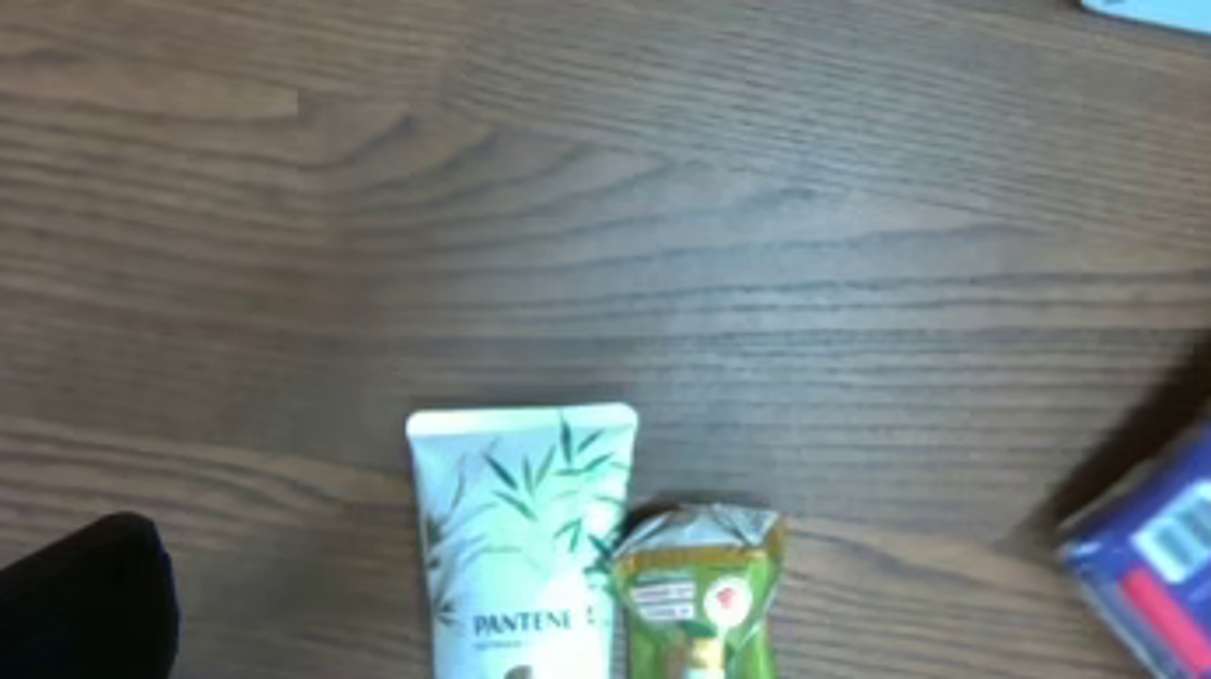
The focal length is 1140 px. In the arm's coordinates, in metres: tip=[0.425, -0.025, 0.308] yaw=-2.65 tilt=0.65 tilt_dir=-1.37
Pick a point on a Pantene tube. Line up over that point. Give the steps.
Pantene tube: at (523, 467)
Spot straight below the gripper: (561, 414)
Offset right in the picture ≈ -0.012 m
Offset up in the picture ≈ -0.016 m
Picture right, in the arm's axes = (cos(yaw), sin(yaw)) = (cos(-2.65), sin(-2.65)) = (-0.882, -0.472)
Picture up, in the arm's axes = (-sin(yaw), cos(yaw)) = (0.472, -0.882)
Move = offset right × picture right + offset up × picture up = -0.012 × (-0.882, -0.472) + (-0.016) × (0.472, -0.882) = (0.003, 0.020) m
Goal = tip + move = (0.425, -0.025) + (0.003, 0.020) = (0.428, -0.005) m
Length of the move = √(0.003² + 0.020²) = 0.02022 m
Lined up already (within 0.02 m)? 0.02022 ≥ 0.02, so no
